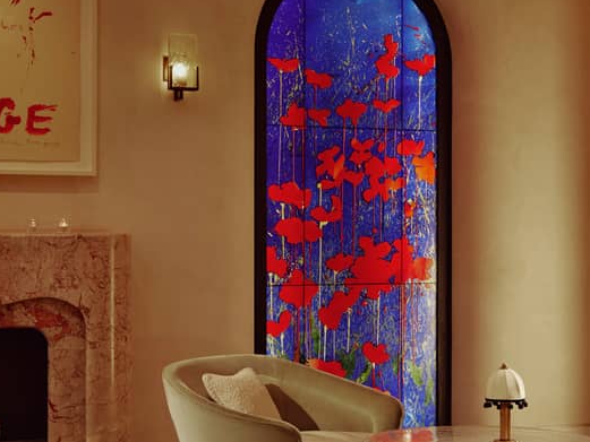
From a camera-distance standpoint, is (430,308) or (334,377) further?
(430,308)

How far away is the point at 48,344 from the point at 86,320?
19 cm

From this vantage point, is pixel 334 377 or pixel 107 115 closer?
pixel 334 377

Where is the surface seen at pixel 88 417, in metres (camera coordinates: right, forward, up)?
(-0.85, 4.29, -0.81)

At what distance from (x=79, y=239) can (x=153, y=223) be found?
52 cm

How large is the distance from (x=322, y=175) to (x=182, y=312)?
3.10ft

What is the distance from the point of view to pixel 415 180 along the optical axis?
5.21 meters

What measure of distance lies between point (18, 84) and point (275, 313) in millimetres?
1589

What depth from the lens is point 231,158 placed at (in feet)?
15.9

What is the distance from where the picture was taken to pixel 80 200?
4.65 meters

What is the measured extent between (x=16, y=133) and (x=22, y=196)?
27 centimetres

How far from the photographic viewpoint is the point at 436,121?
525 cm

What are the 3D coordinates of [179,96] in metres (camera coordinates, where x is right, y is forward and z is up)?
(-0.53, 4.76, 0.57)

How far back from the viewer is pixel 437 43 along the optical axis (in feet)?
17.2

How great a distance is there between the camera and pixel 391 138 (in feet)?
16.9

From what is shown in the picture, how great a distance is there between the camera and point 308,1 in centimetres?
502

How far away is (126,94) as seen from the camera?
471 centimetres

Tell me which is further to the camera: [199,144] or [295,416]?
[199,144]

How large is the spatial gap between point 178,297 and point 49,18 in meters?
1.38

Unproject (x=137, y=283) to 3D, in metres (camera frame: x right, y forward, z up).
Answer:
(-0.71, 4.71, -0.28)

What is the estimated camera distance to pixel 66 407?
4304 millimetres
